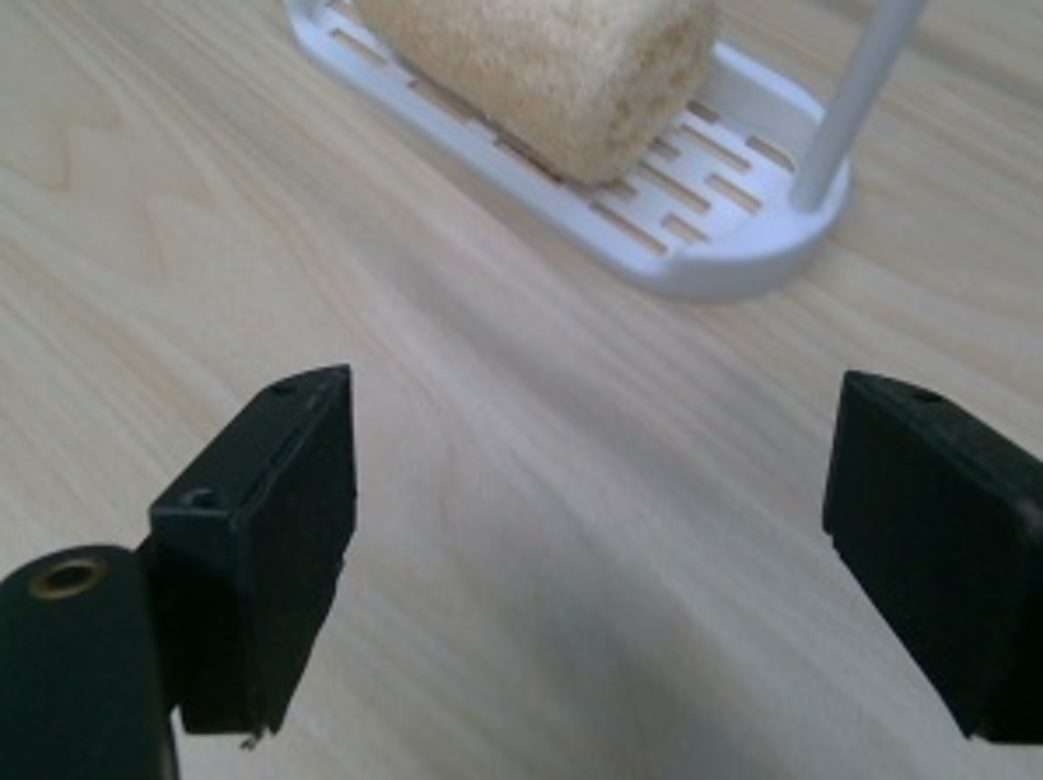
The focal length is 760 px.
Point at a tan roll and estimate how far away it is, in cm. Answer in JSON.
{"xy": [561, 29], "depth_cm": 15.4}
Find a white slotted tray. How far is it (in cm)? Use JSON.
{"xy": [722, 211], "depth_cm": 18.4}
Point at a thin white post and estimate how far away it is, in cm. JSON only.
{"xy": [866, 61], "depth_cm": 13.3}
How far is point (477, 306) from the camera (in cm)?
17.2
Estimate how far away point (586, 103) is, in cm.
15.7
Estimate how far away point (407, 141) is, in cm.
19.6
